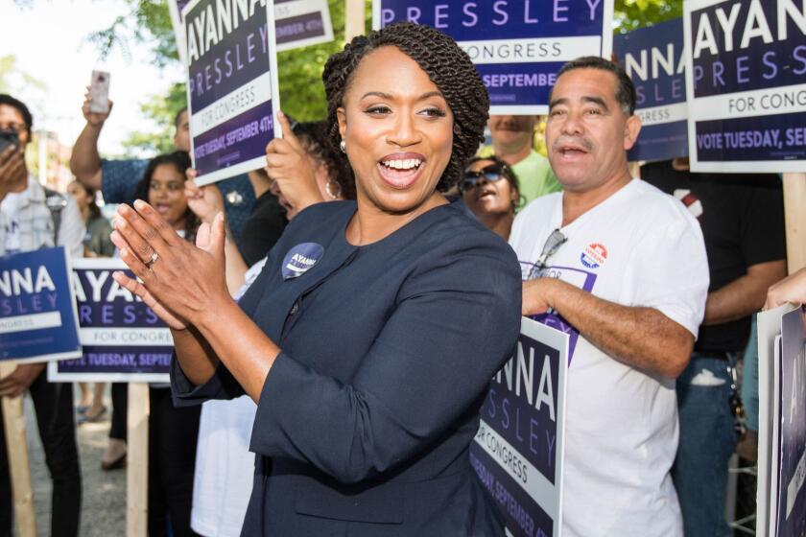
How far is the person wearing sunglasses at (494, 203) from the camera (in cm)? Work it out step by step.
Edges: (496, 157), (496, 233)
Actual span ≈ 35.0 cm
Span in the image = 233 - 157 = 76 px
Focal length ≈ 820 px
Depth = focal length * actual span / span in the image = 820 * 35.0 / 76 = 377.6 cm
